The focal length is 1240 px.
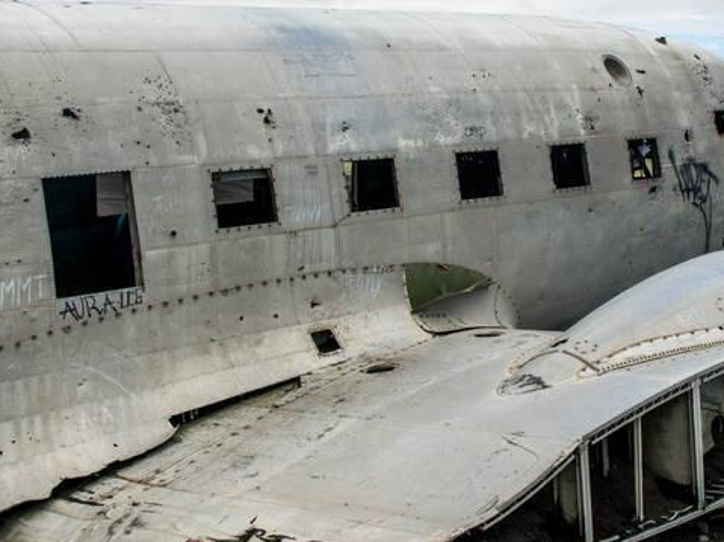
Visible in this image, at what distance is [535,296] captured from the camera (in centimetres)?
1405

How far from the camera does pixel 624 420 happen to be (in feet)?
29.8

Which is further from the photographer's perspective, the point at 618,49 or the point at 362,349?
the point at 618,49

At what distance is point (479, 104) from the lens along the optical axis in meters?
13.5

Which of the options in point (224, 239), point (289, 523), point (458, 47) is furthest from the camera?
point (458, 47)

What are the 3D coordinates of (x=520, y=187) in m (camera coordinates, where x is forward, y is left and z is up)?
(13.64, -1.76, 0.92)

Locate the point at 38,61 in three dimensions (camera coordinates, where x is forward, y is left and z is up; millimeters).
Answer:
(10929, 2777, 1822)

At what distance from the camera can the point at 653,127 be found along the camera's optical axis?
15222mm

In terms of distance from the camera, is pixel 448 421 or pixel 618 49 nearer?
pixel 448 421

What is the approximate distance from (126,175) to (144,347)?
1.52 m

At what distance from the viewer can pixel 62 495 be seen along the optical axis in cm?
1047

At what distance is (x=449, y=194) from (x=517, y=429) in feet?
13.6

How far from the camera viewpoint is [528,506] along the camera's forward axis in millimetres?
9669

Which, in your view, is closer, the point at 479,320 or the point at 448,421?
the point at 448,421

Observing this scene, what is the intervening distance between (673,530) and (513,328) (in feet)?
13.6

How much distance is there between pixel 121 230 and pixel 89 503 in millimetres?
3843

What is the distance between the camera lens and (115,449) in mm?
10809

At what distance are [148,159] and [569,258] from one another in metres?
5.33

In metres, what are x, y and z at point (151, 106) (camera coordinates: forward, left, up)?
(11.29, 1.87, 1.49)

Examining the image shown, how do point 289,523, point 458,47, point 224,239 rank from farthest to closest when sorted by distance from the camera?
point 458,47, point 224,239, point 289,523

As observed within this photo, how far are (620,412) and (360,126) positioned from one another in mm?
4674

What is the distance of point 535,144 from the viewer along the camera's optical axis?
13.8 meters

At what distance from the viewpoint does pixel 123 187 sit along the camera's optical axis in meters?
11.3
